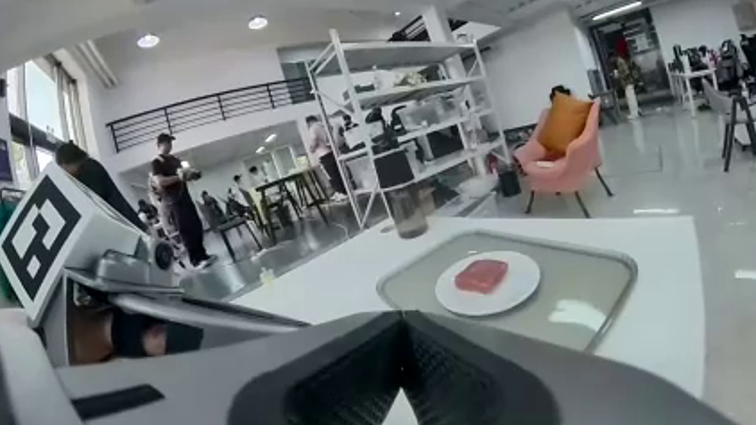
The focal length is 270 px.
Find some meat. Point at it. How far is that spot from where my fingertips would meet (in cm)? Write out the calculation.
Where the fingertips would meet: at (389, 304), depth ≈ 10.7 cm
Meat: at (477, 277), depth ≈ 36.6 cm
Forward = object depth − fingertip depth = 36.6 − 10.7 = 25.9 cm
Right of the fingertips ≈ 10.9 cm
Down from the fingertips ≈ 9.0 cm
Distance = √(forward² + right² + down²) = √(25.9² + 10.9² + 9.0²) = 29.5 cm
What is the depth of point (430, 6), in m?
3.488
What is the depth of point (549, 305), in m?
0.296
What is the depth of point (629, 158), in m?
2.690
